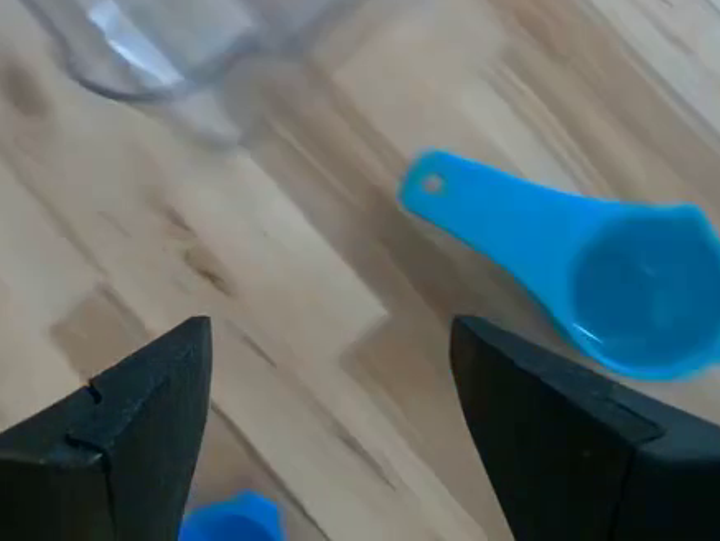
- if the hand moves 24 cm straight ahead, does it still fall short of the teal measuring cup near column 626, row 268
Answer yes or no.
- No.
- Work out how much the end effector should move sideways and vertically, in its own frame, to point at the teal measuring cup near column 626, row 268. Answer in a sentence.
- The alignment correction needed for the teal measuring cup near column 626, row 268 in the end effector's frame is 13.7 cm to the right and 3.5 cm down.
